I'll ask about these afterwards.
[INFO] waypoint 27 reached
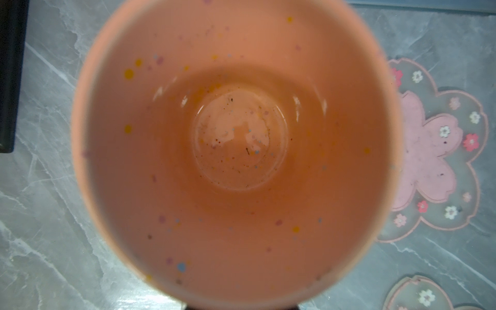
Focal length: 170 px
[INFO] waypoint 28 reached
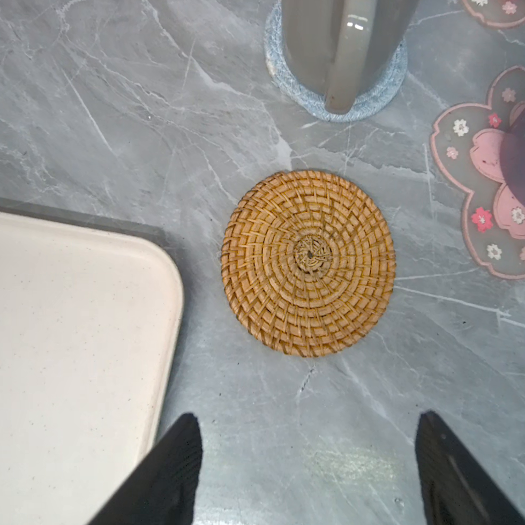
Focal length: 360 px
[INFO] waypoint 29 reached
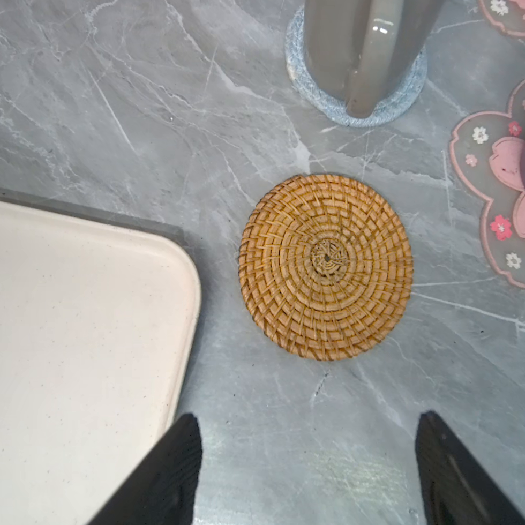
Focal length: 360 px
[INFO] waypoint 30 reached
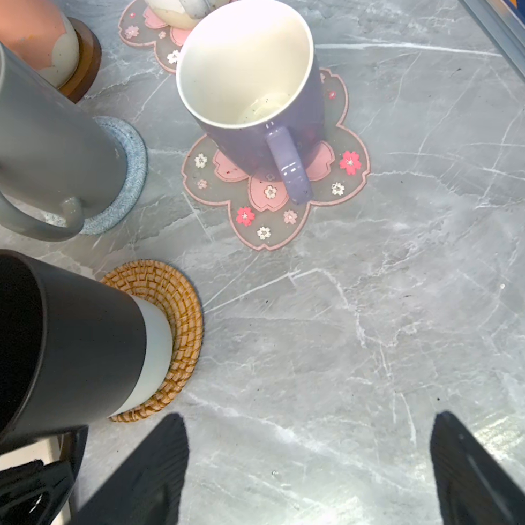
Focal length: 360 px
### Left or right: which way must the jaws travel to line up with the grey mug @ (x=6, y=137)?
From what I can see, left.

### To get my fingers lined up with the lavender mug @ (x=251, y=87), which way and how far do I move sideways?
I'd say 41 mm left.

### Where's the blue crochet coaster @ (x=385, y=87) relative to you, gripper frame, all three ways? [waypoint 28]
It's 58 mm right, 54 mm up and 207 mm forward.

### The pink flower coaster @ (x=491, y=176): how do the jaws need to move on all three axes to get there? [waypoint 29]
Should be 129 mm right, 4 mm up and 175 mm forward.

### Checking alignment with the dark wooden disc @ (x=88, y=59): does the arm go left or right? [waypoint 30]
Left, as far as I can tell.

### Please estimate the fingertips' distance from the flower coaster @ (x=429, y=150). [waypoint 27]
approx 190 mm

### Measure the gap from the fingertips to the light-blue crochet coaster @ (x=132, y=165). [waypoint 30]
My estimate: 284 mm.

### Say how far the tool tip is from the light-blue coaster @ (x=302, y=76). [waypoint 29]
217 mm in a straight line.

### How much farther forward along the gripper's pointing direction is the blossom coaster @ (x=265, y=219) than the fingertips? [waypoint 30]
Around 193 mm to go.

